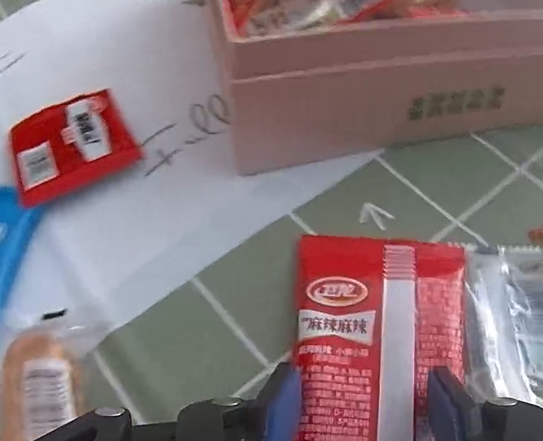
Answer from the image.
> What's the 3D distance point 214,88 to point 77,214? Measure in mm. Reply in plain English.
A string stretched from point 214,88 to point 77,214 would measure 99 mm.
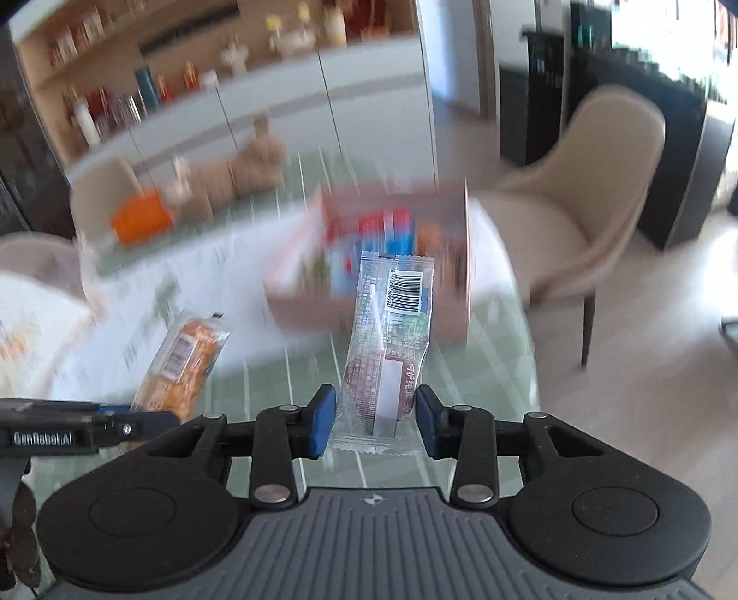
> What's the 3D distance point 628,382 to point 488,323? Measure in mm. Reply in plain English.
A string stretched from point 628,382 to point 488,323 would measure 1118 mm.
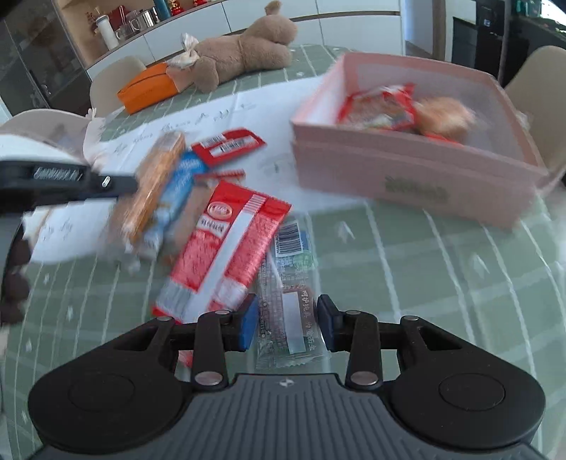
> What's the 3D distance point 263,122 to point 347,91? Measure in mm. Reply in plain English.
A string stretched from point 263,122 to point 347,91 would measure 120 mm.
